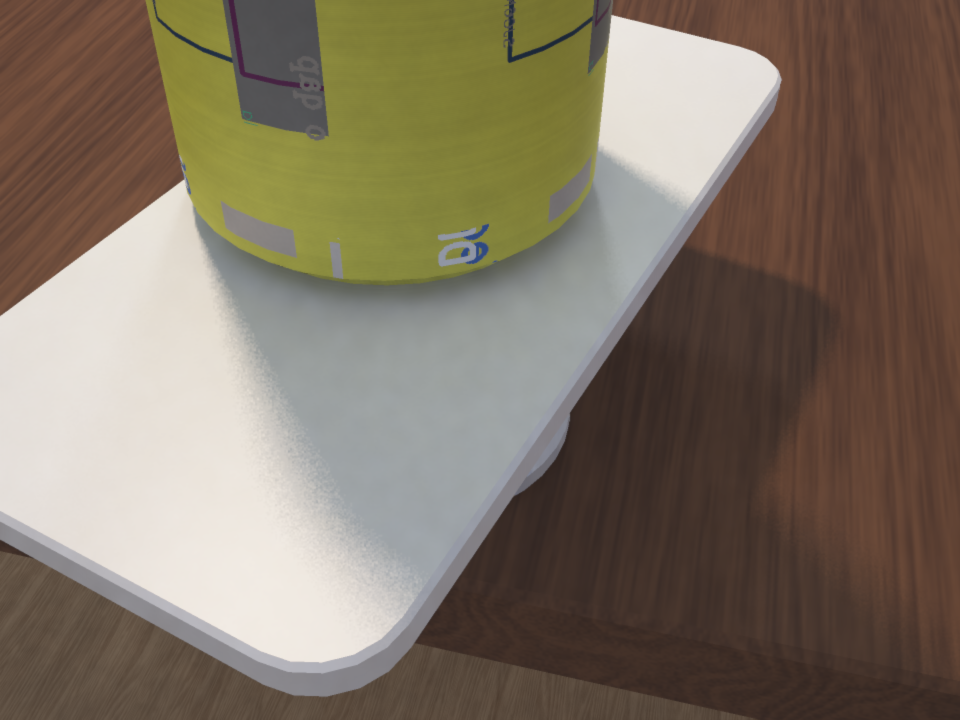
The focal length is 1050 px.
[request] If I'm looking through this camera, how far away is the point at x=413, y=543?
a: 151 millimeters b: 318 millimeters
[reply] a
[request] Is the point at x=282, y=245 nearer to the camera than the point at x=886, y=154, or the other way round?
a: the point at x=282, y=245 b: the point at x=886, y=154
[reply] a
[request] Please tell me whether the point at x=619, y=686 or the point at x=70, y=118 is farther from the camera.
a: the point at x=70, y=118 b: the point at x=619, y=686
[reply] a
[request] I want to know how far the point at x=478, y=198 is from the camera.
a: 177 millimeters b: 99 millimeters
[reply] a
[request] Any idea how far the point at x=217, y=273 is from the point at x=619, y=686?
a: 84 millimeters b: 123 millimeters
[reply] b
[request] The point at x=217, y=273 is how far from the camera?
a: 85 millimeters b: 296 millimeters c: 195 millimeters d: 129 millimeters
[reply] c
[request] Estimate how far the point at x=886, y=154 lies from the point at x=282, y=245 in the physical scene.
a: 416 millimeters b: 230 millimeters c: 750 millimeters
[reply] b
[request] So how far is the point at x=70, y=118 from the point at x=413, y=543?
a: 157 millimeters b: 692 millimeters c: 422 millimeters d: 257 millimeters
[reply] d
